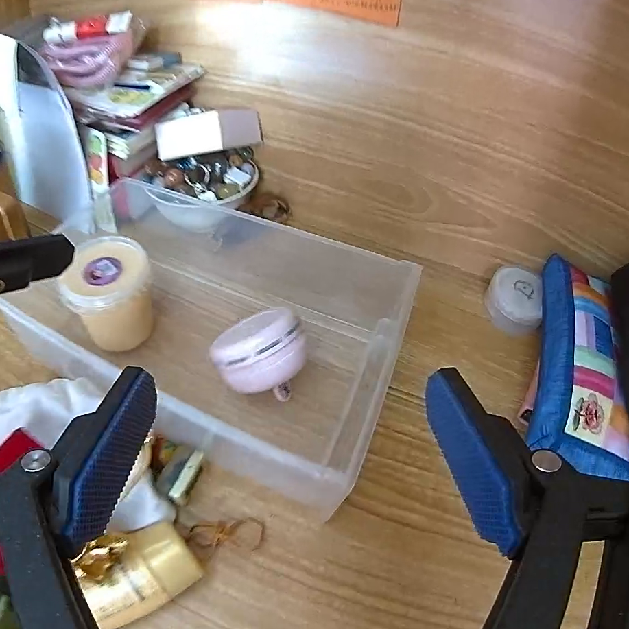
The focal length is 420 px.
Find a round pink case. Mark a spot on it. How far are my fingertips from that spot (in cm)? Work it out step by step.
Where the fingertips would meet: at (292, 383), depth ≈ 12.9 cm
Round pink case: at (258, 354), depth ≈ 24.0 cm
Ahead = object depth - fingertip depth = 24.0 - 12.9 = 11.1 cm
Right of the fingertips ≈ -1.8 cm
Down from the fingertips ≈ 1.4 cm
Distance = sqrt(ahead^2 + right^2 + down^2) = sqrt(11.1^2 + (-1.8)^2 + 1.4^2) = 11.3 cm
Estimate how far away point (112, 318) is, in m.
0.261
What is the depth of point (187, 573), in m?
0.176
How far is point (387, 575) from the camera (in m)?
0.196
